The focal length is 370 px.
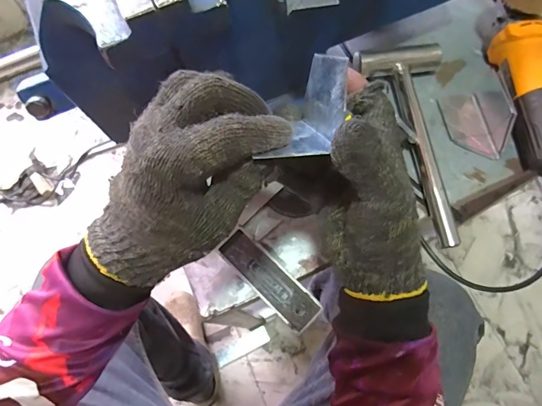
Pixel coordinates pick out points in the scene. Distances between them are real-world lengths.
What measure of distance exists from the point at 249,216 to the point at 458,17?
1.519ft

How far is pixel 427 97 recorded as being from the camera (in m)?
0.532

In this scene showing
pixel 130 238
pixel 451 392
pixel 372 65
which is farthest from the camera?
pixel 372 65

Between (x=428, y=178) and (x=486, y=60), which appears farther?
(x=486, y=60)

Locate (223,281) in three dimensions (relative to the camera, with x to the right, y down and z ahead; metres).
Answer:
(-0.058, 0.098, 0.459)

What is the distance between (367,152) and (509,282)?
0.948 metres

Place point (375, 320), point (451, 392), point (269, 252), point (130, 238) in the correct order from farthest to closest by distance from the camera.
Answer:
point (269, 252) → point (451, 392) → point (375, 320) → point (130, 238)

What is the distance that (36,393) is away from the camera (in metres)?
0.251

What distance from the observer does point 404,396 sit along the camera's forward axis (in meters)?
0.257

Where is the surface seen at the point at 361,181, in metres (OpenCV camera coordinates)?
(0.055, -0.013, 0.220)

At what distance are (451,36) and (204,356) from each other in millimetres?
779

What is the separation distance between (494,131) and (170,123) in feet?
1.504

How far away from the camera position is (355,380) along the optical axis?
272mm

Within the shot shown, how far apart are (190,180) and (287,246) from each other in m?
0.274

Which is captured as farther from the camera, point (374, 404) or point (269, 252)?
point (269, 252)

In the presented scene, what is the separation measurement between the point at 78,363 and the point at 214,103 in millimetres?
202

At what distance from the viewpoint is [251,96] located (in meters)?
0.240

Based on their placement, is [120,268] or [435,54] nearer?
[120,268]

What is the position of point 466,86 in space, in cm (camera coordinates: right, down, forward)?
(28.9, -17.2, 53.0)

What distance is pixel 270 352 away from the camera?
925 millimetres

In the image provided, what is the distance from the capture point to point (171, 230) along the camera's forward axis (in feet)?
0.722

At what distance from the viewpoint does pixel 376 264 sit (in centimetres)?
25.2

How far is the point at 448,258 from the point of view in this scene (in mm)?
974
